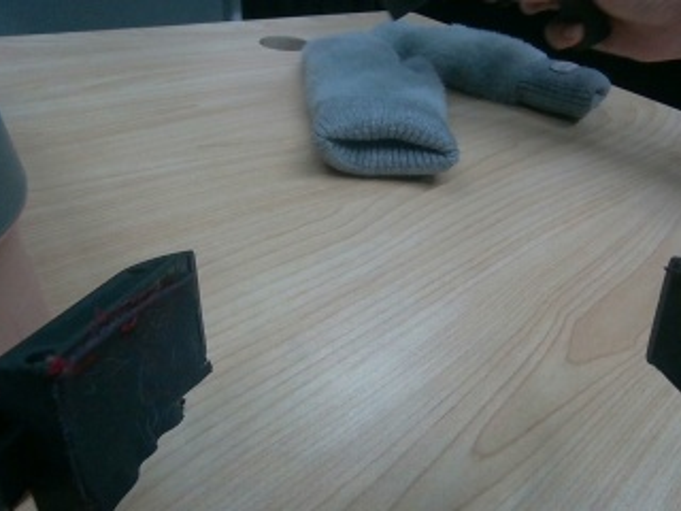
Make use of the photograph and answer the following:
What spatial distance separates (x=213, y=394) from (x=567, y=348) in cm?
13.3

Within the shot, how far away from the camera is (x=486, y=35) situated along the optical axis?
15.80 inches

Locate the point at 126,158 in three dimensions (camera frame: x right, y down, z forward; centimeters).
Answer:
(-11.8, -5.4, 26.7)

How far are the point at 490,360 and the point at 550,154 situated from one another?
8.10 inches

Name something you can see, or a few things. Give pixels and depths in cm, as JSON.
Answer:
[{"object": "mitten", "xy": [384, 101], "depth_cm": 26.9}]

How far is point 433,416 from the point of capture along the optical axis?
0.495 feet

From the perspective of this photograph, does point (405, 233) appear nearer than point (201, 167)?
Yes

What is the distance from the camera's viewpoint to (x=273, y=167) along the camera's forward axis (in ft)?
0.89

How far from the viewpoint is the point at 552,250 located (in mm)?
228

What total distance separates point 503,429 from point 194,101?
0.30 m

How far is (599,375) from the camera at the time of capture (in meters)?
0.17

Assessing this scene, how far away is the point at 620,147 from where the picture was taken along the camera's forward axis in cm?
33.8

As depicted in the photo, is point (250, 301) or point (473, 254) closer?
point (250, 301)

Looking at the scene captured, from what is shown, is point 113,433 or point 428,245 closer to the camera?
point 113,433

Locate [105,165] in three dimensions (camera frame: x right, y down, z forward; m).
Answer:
(-0.126, -0.049, 0.260)

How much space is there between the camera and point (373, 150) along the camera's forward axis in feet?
0.86

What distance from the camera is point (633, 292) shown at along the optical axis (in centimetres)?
20.6

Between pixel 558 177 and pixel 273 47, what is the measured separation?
0.30 meters
